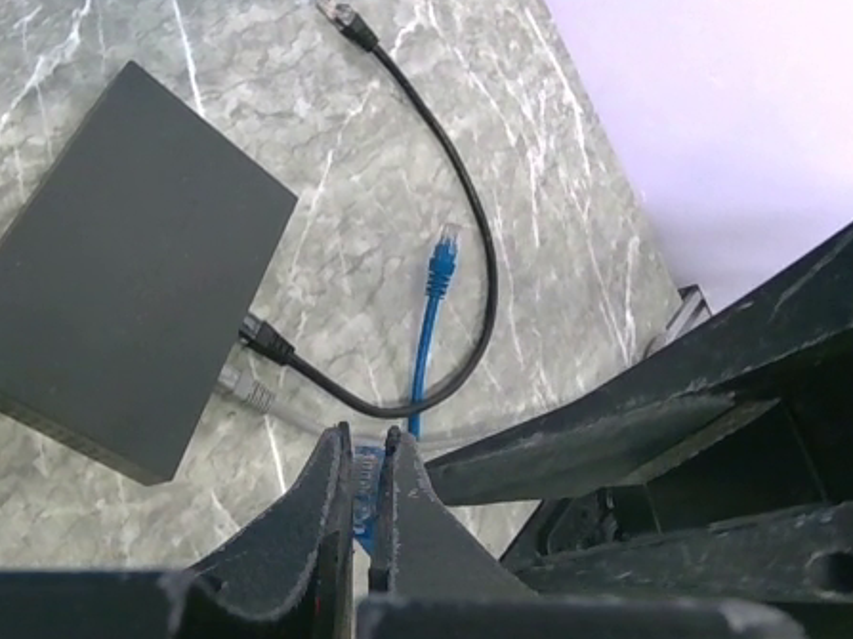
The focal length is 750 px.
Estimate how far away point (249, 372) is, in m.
0.367
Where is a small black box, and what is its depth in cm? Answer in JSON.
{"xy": [92, 332], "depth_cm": 29.1}
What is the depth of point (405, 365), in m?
0.443
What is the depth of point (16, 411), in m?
0.277
